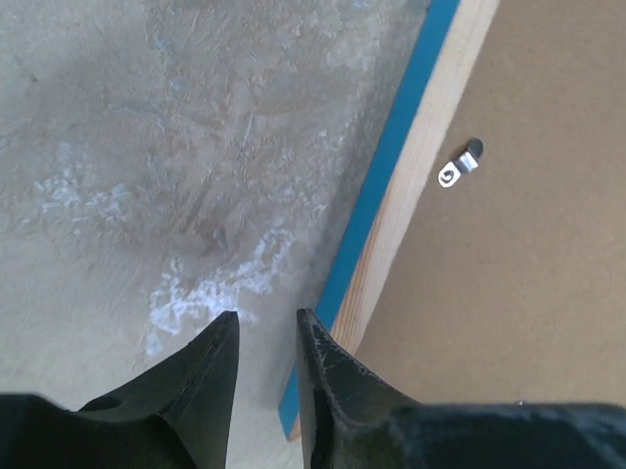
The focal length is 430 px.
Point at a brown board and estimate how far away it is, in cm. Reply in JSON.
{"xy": [543, 305], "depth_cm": 22.0}
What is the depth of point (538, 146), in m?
0.184
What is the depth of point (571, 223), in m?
0.202
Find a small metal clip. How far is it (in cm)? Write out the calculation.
Position in the image: (463, 165)
Endpoints: (442, 185), (482, 145)
Apparent size = √((482 - 442)² + (185 - 145)²) = 57 px
True size ≈ 2.3 cm
Depth = focal length · true size / apparent size = 430 · 2.3 / 57 = 17.4 cm
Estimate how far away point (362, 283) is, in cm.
17.8
